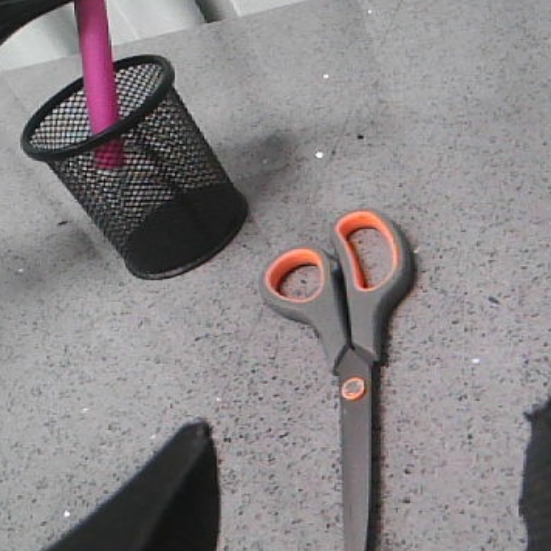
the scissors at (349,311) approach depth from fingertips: 227 millimetres
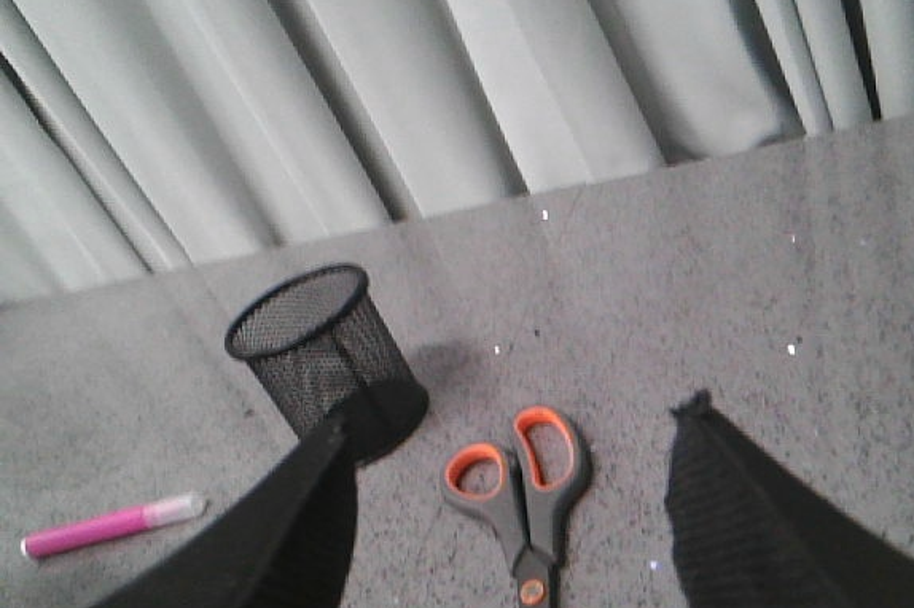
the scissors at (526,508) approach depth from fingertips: 212 millimetres
